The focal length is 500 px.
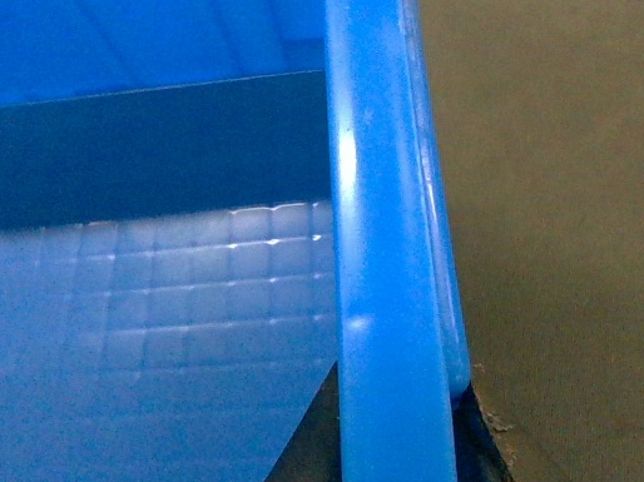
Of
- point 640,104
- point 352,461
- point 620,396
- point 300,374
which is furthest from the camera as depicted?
point 640,104

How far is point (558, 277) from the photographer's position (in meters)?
0.32

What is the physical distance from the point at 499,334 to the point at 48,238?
10.49 inches

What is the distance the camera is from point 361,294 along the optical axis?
0.07m

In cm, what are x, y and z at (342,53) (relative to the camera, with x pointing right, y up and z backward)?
(0.4, 3.4, -9.1)

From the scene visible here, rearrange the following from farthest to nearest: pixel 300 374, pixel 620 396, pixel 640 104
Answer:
pixel 640 104 → pixel 620 396 → pixel 300 374

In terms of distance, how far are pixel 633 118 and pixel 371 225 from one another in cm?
41.3

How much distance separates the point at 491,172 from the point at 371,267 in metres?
0.33

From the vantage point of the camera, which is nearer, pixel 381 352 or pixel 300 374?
pixel 381 352

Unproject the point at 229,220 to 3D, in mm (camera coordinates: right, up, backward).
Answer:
(-47, 10, -264)

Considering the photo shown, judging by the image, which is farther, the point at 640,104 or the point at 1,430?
the point at 640,104

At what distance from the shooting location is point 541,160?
1.255 feet

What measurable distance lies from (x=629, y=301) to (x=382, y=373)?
0.989 feet

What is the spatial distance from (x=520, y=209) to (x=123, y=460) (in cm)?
29.3

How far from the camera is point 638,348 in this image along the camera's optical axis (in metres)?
0.29

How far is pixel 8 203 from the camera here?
0.29 meters

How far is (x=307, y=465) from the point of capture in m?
0.07

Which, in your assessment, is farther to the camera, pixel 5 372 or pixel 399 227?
pixel 5 372

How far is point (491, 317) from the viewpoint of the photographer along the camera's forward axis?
1.018ft

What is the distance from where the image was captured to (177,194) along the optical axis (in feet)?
0.90

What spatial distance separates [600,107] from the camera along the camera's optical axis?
1.338ft

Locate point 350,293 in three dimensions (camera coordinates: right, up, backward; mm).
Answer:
(4, -8, -73)
